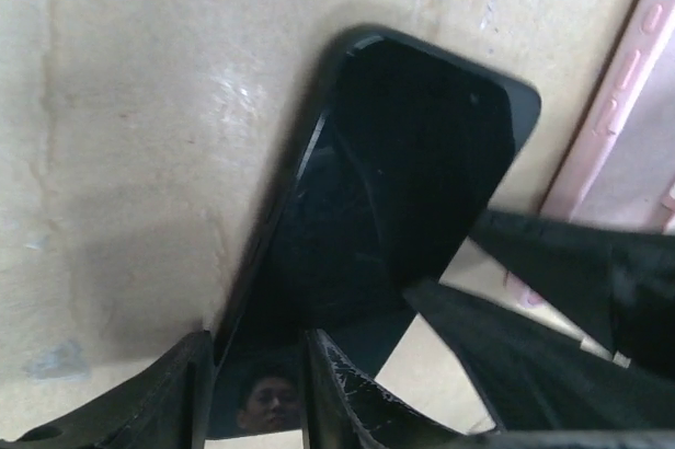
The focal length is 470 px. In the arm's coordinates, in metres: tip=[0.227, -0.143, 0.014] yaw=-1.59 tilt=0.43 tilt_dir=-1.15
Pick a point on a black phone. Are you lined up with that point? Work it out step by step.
Black phone: at (415, 126)
Where the gripper would land: (255, 335)
Error right in the image ≈ 0.045 m
Error up in the image ≈ 0.064 m
Image right, in the arm's axes = (cos(yaw), sin(yaw)) = (cos(-1.59), sin(-1.59)) = (-0.019, -1.000)
Image up, in the arm's axes = (-sin(yaw), cos(yaw)) = (1.000, -0.019)
Move = error right × image right + error up × image up = 0.045 × (-0.019, -1.000) + 0.064 × (1.000, -0.019) = (0.063, -0.046) m
Goal = tip + move = (0.227, -0.143) + (0.063, -0.046) = (0.290, -0.189) m
Length of the move = √(0.063² + (-0.046)²) = 0.078 m
Lined up (within 0.02 m)? 0.078 ≥ 0.02, so no
